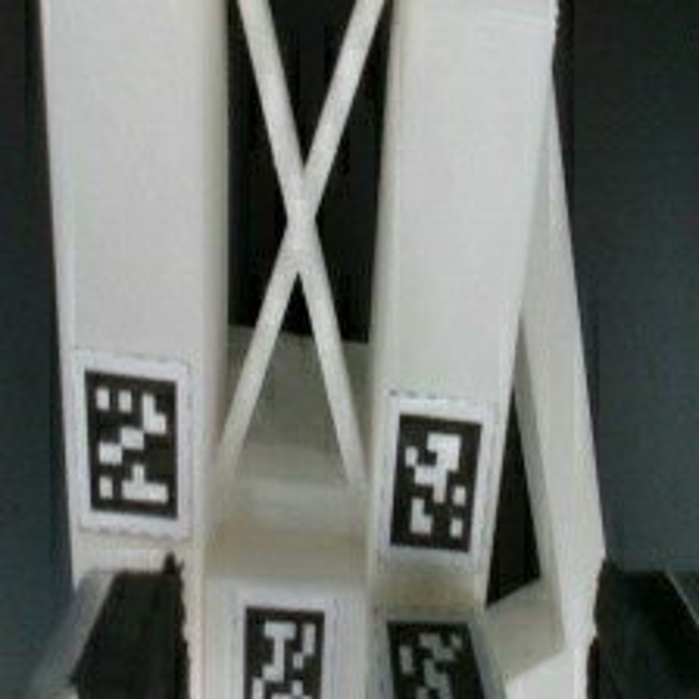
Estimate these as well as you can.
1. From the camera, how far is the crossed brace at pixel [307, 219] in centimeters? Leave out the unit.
11.3
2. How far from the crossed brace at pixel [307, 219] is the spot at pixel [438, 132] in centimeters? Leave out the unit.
3.1
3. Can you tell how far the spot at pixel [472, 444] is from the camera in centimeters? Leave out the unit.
11.8
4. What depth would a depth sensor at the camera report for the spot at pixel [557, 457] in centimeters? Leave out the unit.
19.8
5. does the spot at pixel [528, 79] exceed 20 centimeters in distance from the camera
no
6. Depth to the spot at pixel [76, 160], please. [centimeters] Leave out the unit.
10.2
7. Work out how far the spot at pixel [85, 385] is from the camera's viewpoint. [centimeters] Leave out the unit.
11.0
